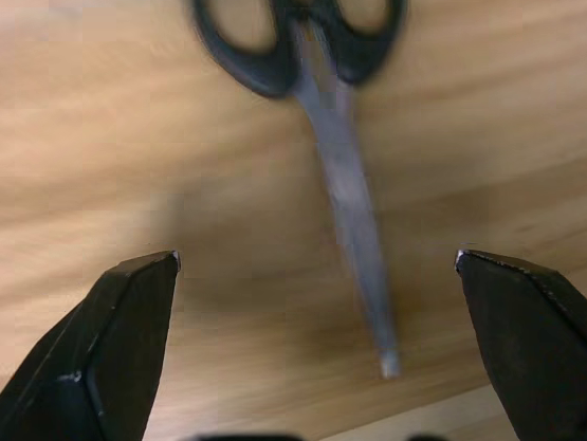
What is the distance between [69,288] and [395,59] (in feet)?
0.362

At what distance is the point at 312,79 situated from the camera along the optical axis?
0.120 meters

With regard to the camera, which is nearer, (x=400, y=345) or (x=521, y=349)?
(x=521, y=349)

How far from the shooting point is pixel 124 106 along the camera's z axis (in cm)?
11.3

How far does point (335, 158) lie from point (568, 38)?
0.087 meters

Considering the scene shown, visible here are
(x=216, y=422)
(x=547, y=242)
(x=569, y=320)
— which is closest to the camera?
(x=569, y=320)

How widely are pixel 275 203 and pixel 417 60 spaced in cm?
6.0

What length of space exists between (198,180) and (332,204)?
37 mm

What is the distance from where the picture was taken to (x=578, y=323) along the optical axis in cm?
6.8

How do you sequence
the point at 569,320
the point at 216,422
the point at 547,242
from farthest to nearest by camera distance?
the point at 547,242
the point at 216,422
the point at 569,320

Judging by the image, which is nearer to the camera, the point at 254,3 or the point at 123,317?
the point at 123,317

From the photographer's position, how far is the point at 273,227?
114 millimetres

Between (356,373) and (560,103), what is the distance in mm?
104

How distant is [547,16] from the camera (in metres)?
0.135

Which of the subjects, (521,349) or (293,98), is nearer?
(521,349)

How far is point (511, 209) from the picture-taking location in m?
0.125

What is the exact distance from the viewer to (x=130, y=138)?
11.3 centimetres

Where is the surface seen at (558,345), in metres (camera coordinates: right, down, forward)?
(0.044, 0.021, 0.070)

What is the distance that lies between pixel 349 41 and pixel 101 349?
0.102 meters

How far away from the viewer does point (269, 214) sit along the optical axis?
114mm

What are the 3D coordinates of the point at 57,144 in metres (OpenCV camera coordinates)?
(-0.064, -0.021, 0.111)

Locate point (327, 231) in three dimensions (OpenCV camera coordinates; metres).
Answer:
(0.009, 0.003, 0.115)

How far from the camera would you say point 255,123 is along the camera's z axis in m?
0.116
